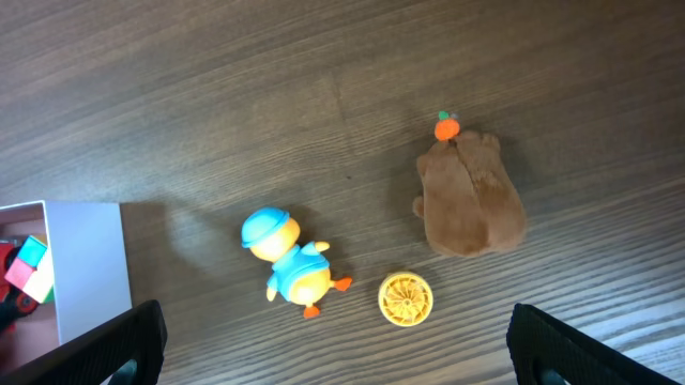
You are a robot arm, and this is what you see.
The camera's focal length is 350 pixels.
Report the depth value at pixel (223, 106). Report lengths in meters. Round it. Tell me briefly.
From the lens, pixel (223, 106) is about 0.38 m away.
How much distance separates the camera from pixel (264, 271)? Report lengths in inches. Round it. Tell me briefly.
Seen from the camera, pixel (264, 271) lies at a depth of 14 in.
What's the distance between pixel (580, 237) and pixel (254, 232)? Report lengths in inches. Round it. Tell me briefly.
Pixel (254, 232) lies at a distance from pixel (580, 237) of about 13 in.
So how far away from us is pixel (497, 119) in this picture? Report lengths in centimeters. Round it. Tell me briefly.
Pixel (497, 119) appears at a camera distance of 36 cm.
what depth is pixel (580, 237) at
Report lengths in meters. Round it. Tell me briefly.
Pixel (580, 237) lies at roughly 0.34 m from the camera.
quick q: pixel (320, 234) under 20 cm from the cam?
no
